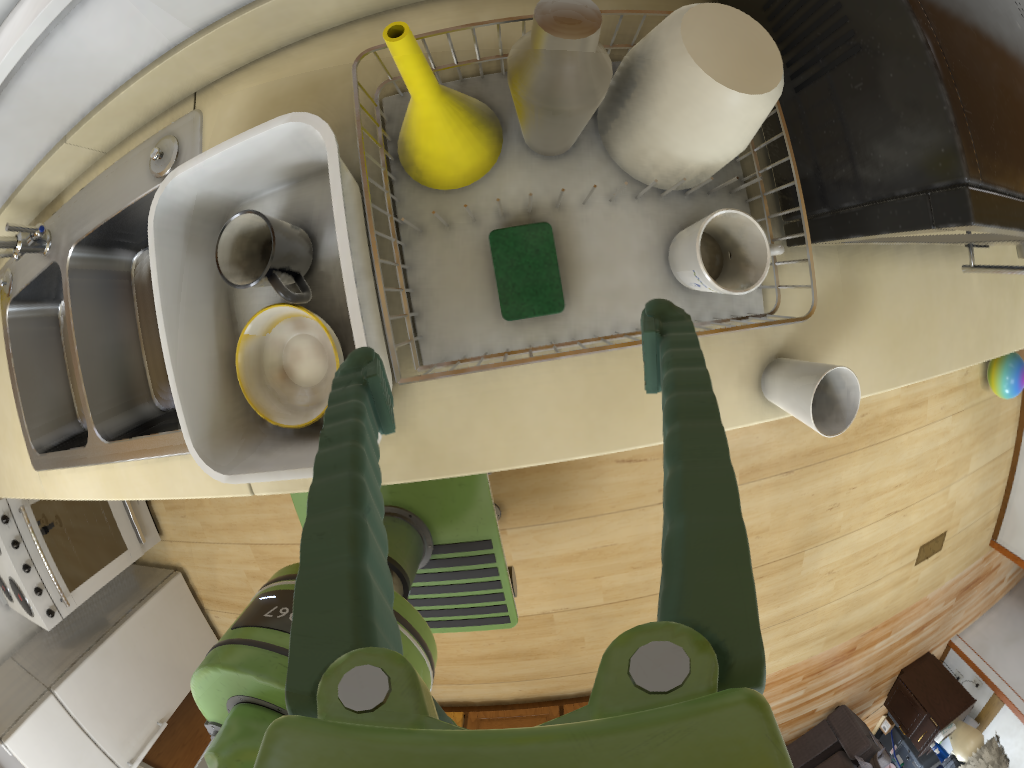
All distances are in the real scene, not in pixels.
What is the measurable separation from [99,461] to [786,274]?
1154 mm

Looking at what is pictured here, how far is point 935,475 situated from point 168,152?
122.54 inches

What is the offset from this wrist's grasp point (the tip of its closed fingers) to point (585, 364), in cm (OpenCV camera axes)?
(8.2, -0.6, 24.0)

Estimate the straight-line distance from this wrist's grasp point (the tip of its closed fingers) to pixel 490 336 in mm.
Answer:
232

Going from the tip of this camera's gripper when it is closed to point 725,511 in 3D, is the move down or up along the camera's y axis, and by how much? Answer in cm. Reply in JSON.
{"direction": "down", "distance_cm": 4.3}

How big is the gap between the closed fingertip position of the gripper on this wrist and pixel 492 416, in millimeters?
261

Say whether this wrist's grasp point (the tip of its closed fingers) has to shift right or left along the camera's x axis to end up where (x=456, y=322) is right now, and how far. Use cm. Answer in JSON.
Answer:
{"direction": "left", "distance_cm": 6.1}

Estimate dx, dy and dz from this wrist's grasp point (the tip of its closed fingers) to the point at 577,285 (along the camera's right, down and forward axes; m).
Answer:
(0.070, -0.090, 0.215)

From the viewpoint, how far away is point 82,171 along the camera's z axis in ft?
1.368

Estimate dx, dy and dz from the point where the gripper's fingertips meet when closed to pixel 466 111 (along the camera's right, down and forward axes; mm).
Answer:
(-43, -238, 107)

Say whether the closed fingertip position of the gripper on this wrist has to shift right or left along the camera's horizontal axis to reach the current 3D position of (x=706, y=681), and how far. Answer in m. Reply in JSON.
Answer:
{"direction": "right", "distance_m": 0.027}

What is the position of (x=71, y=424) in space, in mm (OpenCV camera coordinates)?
(-1130, 104, 671)

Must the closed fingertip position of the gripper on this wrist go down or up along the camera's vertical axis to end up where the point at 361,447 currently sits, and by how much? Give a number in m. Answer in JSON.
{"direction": "down", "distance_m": 0.038}

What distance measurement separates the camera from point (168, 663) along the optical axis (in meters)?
1.296

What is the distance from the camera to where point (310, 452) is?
41.3 centimetres

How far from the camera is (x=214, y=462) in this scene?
39.4 cm

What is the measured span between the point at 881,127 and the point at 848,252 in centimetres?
26.4

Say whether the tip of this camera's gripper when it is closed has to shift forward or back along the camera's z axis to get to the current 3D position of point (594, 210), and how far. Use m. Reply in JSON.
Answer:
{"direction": "forward", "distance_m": 0.198}

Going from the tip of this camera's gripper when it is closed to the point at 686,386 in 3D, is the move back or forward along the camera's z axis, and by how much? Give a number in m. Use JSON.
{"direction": "back", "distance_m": 0.097}

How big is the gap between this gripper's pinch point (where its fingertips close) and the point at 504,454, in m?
0.281
